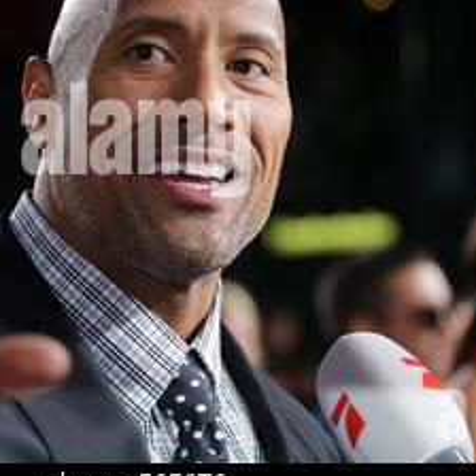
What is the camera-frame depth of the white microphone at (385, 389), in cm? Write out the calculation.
Opposite edges: (316, 397), (456, 397)
Real size parallel to the image plane ≈ 12.1 cm
Apparent size = 456 - 316 = 140 px
Focal length ≈ 1700 px
Depth = focal length × real size / apparent size = 1700 × 12.1 / 140 = 146.9 cm
